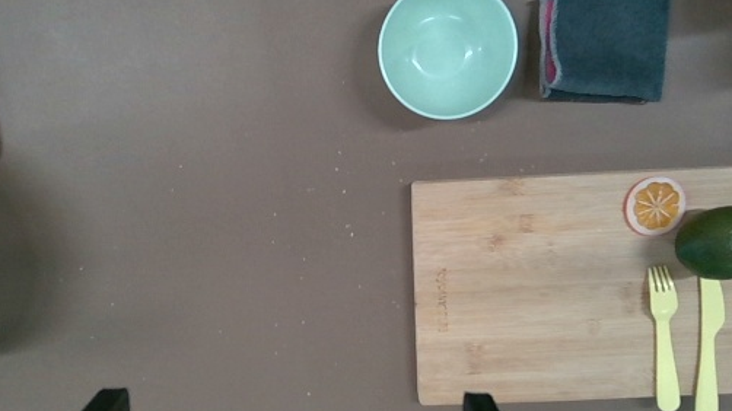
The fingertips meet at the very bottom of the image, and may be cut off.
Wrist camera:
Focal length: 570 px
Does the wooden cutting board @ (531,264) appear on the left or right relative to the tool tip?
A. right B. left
A.
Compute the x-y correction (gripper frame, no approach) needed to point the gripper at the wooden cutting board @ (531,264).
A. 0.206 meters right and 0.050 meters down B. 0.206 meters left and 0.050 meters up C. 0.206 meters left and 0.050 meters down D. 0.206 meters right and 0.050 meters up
A.
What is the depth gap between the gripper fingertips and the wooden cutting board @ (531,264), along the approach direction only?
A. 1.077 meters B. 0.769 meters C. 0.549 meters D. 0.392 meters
D.
